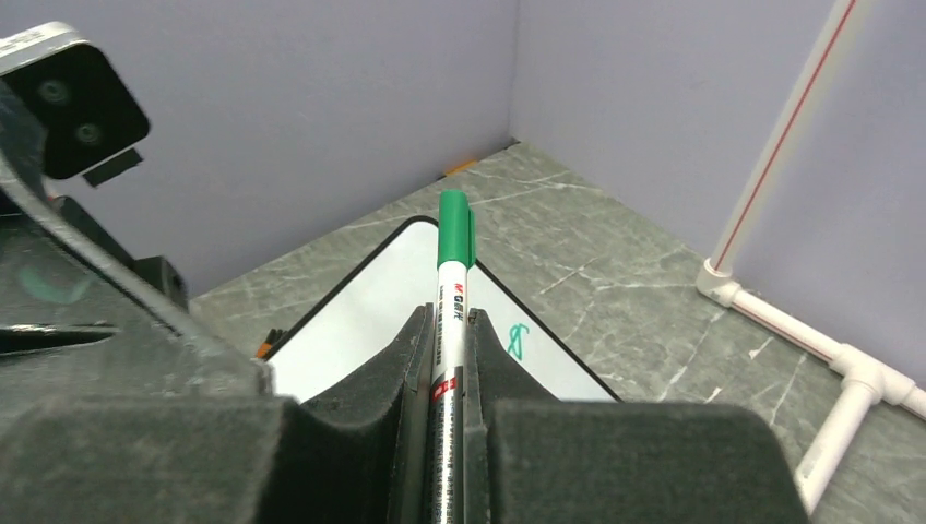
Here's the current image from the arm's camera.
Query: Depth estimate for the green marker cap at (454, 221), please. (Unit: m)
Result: That's 0.176 metres.
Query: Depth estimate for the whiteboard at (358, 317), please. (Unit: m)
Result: That's 0.382 metres.
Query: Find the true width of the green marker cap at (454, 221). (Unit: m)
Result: 0.014 metres
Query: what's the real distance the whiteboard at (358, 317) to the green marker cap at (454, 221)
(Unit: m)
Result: Around 0.231 metres.
